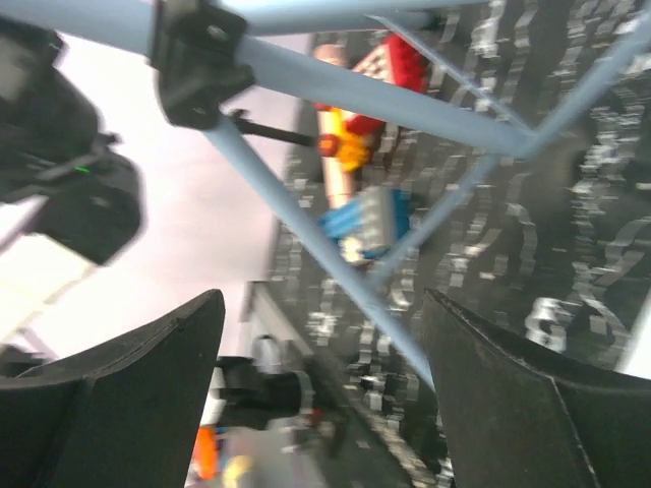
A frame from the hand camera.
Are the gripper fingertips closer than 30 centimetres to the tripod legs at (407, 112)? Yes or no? Yes
